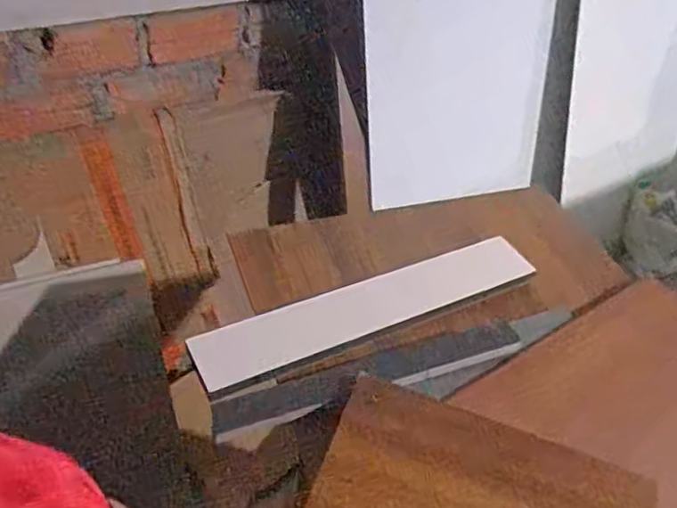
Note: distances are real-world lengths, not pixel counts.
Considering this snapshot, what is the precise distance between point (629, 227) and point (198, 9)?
1248mm

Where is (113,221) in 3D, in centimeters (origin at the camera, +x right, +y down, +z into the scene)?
(-43.1, -6.2, 118.0)

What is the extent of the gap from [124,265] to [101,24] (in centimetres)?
40.8

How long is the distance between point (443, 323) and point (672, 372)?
0.773ft

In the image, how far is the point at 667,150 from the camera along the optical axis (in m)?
1.800

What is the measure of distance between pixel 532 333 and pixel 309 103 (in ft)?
2.613

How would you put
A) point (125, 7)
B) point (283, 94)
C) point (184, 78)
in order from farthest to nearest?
1. point (283, 94)
2. point (184, 78)
3. point (125, 7)

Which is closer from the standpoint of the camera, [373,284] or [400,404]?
[400,404]

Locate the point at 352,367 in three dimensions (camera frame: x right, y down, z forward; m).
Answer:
(0.013, 0.110, 0.594)

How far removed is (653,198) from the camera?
5.460ft

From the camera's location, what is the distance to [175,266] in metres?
1.242

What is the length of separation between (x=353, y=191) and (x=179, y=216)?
0.414 m

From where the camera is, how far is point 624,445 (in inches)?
23.69

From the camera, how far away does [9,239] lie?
110.3cm

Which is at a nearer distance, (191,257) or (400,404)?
(400,404)

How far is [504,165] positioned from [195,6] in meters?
0.966

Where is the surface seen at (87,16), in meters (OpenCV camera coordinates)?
(-0.401, -0.380, 0.987)

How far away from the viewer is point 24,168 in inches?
42.68

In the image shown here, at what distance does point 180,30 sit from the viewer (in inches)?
43.01

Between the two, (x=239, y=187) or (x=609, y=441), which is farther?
(x=239, y=187)

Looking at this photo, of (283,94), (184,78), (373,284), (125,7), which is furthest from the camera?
(283,94)

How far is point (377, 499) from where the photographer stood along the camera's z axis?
0.495 metres

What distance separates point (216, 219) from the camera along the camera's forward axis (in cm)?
133.3
